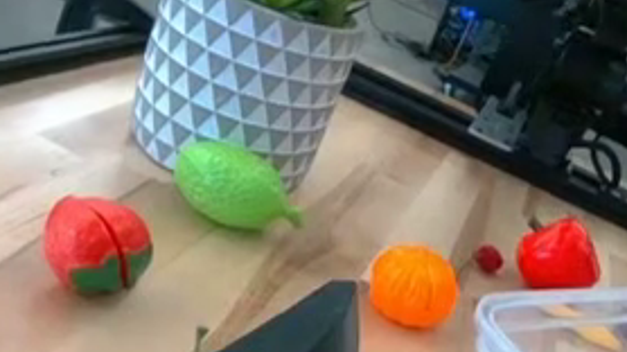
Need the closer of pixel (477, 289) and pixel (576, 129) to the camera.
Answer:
Of pixel (477, 289) and pixel (576, 129), the shallower in depth is pixel (477, 289).
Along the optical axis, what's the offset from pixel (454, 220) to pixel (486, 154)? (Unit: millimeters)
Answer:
Compared with pixel (454, 220), pixel (486, 154) is farther from the lens by 147mm.
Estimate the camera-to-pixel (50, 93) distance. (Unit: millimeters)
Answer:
The estimated depth of pixel (50, 93) from the camera is 468mm.
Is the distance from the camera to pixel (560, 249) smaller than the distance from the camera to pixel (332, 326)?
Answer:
no
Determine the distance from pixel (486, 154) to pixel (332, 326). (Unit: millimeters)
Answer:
The distance of pixel (486, 154) from pixel (332, 326) is about 560mm.
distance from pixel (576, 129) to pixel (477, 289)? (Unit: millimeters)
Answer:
The distance separating pixel (576, 129) and pixel (477, 289) is roughly 317mm.
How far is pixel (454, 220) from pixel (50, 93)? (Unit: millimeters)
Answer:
Pixel (454, 220) and pixel (50, 93) sit about 259mm from each other.
